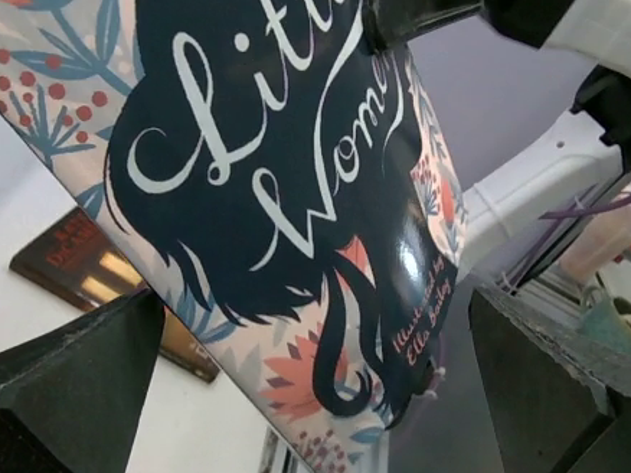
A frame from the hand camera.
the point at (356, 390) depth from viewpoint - 6.4 inches
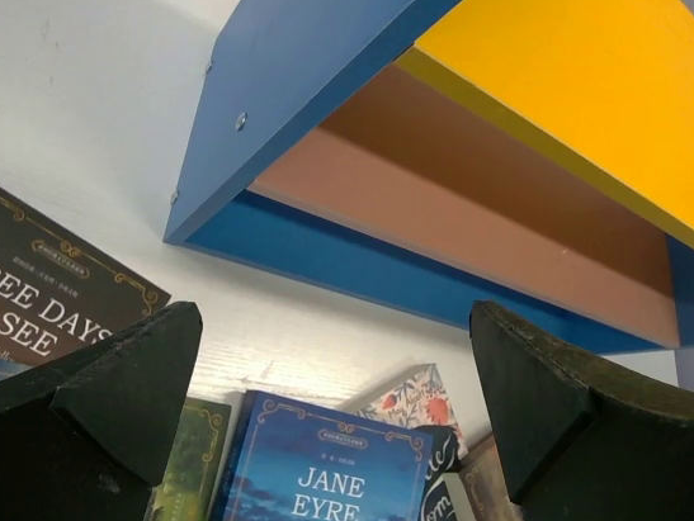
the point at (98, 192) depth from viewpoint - 14.0 inches
